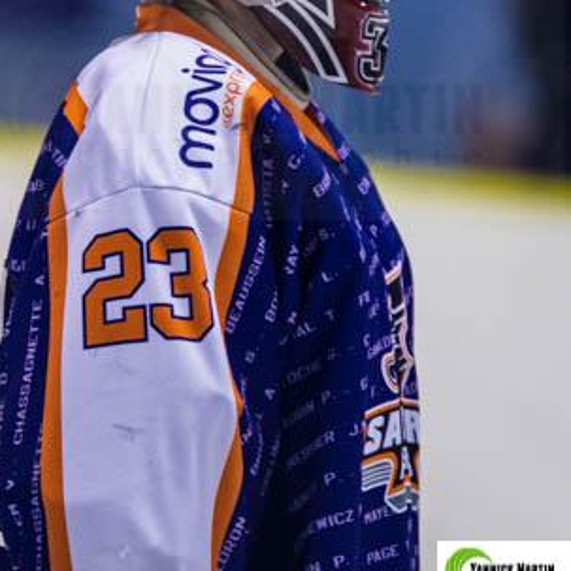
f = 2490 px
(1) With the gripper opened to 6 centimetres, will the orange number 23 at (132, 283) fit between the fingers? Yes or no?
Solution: No.
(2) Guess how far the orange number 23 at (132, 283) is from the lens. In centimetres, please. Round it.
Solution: About 191 centimetres.
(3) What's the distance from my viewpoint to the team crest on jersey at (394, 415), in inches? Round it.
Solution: Its depth is about 82 inches.
